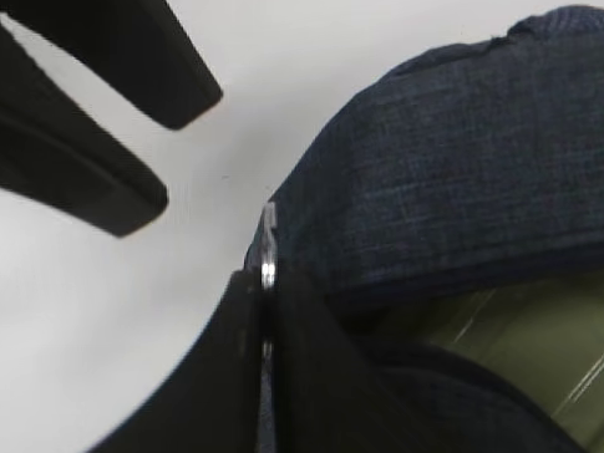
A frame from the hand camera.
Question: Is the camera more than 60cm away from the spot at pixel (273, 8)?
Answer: No.

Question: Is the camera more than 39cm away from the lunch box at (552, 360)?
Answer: No.

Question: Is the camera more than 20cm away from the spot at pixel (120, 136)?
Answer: Yes.

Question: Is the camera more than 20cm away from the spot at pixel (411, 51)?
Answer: Yes.

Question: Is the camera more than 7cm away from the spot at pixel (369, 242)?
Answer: Yes.

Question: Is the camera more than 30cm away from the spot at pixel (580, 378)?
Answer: No.

